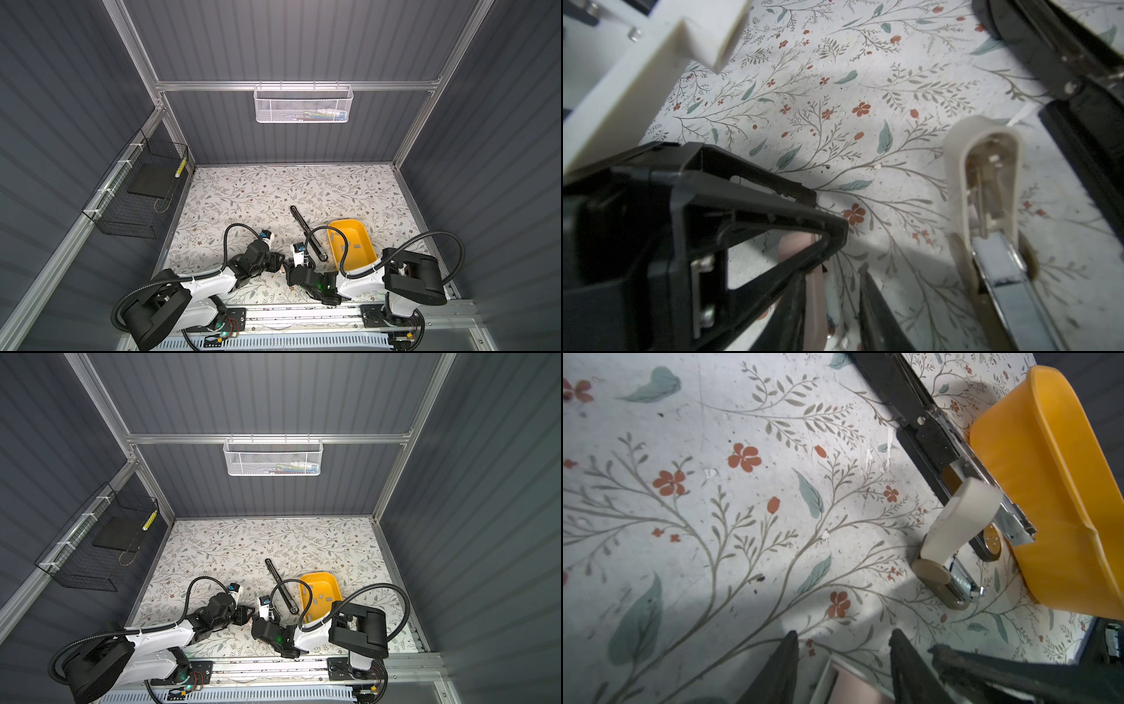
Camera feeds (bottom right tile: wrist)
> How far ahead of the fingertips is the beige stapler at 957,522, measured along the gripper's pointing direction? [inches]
1.0 inches
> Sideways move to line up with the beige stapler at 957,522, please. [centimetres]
right: 5.6 centimetres
